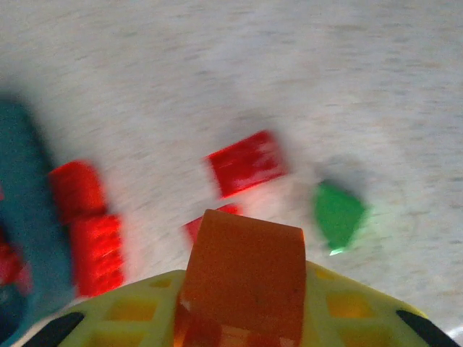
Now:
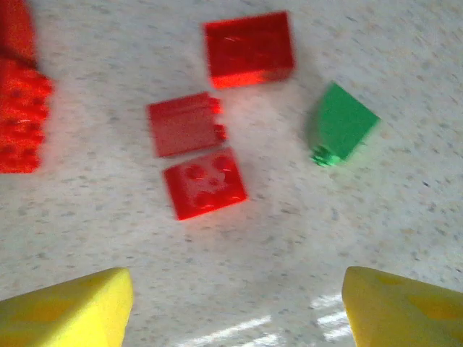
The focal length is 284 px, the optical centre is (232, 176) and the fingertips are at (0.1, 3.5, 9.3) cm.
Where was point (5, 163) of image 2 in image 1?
[101, 289]
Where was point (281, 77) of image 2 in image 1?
[280, 175]
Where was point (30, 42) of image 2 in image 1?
[100, 195]
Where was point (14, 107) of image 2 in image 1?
[98, 248]
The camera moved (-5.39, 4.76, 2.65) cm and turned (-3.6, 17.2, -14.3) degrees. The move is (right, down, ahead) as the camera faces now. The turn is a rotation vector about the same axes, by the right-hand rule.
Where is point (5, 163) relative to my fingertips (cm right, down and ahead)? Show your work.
Match in image 1: (101, 289)
Lens distortion: small
With the camera's turn undone = (101, 289) rotated by (3.6, -17.2, 14.3) degrees = (-48, 238)
Shift in y = 238 - 163 = 75 px
Pixels from centre = 238 - 176 = 62 px
Depth = (focal length * move down - pixels from centre * move ahead) / shift = (284 * 4.76 - 62 * 2.65) / 75 = (1351.84 - 164.3) / 75 = 1187.54 / 75 = 15.8 cm
Right of the camera: about -12.8 cm
Down from the camera: about -0.8 cm
Offset = (right, down, depth) - fingertips = (-12.8, -0.8, 15.8) - (0.1, 3.5, 9.3) = (-12.9, -4.3, 6.5) cm
Would closing now pinch that exact spot? no
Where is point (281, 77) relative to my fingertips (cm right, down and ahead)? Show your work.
Match in image 1: (280, 175)
Lens distortion: small
With the camera's turn undone = (280, 175) rotated by (3.6, -17.2, 14.3) degrees = (196, 158)
Shift in x = 196 - 281 = -85 px
Pixels from centre = 196 - 232 = -36 px
Depth = (focal length * move right - pixels from centre * move ahead) / shift = (284 * (-5.39) - (-36) * 2.65) / (-85) = (-1530.76 - (-95.4)) / (-85) = -1435.36 / (-85) = 16.9 cm
Right of the camera = (x - centre x) * depth / focal length = (281 - 232) * 16.9 / 284 = 2.9 cm
Down from the camera = (y - centre y) * depth / focal length = (77 - 176) * 16.9 / 284 = -5.9 cm
Offset = (right, down, depth) - fingertips = (2.9, -5.9, 16.9) - (0.1, 3.5, 9.3) = (2.8, -9.4, 7.6) cm
Would closing now pinch that exact spot? no
